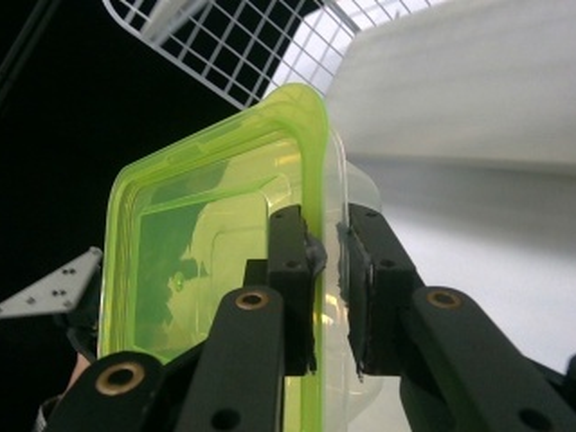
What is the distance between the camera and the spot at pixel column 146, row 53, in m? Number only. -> 1.091
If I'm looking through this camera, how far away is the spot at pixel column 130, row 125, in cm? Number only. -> 110.5
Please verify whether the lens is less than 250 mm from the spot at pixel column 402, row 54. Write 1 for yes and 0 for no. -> 0
